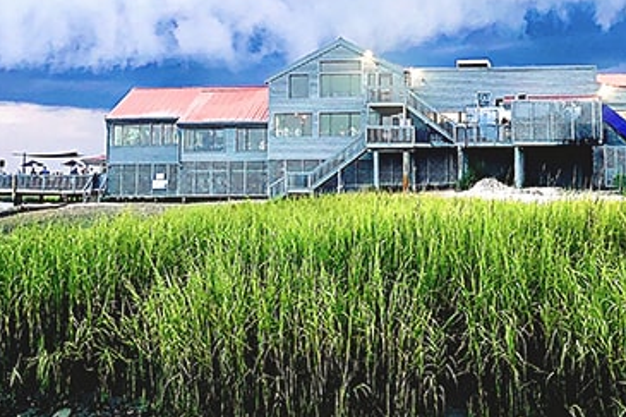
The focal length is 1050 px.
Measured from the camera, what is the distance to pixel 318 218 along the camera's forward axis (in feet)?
47.6

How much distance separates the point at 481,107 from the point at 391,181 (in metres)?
5.06

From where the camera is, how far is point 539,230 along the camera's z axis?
11.9 metres

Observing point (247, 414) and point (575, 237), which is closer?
point (247, 414)

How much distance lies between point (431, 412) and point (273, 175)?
40716mm

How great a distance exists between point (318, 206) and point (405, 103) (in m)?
27.8

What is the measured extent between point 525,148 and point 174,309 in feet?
112

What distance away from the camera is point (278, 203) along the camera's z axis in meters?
20.3

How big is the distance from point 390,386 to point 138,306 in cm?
373

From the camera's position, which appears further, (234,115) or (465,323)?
(234,115)

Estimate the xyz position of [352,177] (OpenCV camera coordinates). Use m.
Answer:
(1.76, -1.37, 46.33)

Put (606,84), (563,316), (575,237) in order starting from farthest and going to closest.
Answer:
(606,84), (575,237), (563,316)

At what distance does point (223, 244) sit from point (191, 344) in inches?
144

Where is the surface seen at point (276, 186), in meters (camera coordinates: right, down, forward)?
(-1.66, -1.04, 48.60)

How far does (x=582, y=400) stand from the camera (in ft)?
28.5

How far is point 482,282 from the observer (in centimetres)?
959

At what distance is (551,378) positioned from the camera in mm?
8754

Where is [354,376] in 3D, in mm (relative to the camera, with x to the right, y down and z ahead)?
(359, 1452, 9118)

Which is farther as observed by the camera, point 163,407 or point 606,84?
point 606,84

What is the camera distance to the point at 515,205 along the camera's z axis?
14.9 meters

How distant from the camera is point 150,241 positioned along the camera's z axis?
13632 mm

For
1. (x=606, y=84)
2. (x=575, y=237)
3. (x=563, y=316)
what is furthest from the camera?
(x=606, y=84)

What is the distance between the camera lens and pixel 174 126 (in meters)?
52.6
